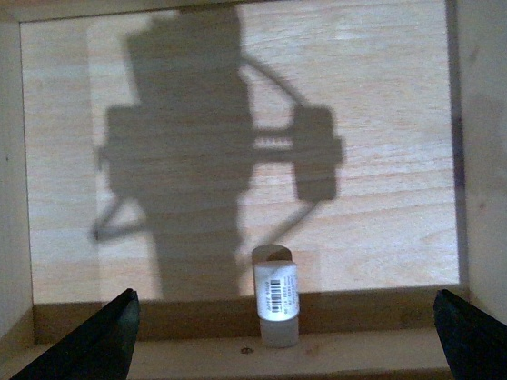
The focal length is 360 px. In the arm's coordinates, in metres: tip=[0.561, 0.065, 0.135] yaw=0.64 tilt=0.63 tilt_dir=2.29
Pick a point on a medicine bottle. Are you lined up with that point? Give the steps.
Medicine bottle: at (277, 305)
Going straight down, the gripper lands at: (277, 278)
Offset right in the picture ~ 0.000 m
Offset up in the picture ~ -0.018 m
Picture right, in the arm's axes = (cos(yaw), sin(yaw)) = (cos(0.64), sin(0.64)) = (0.802, 0.597)
Picture up, in the arm's axes = (-sin(yaw), cos(yaw)) = (-0.597, 0.802)
Move = offset right * picture right + offset up * picture up = 0.000 * (0.802, 0.597) + (-0.018) * (-0.597, 0.802) = (0.011, -0.014) m
Goal = tip + move = (0.561, 0.065) + (0.011, -0.014) = (0.572, 0.051) m
Length of the move = sqrt(0.011**2 + (-0.014)**2) = 0.018 m
Lined up (within 0.02 m)? 0.018 < 0.02, so yes
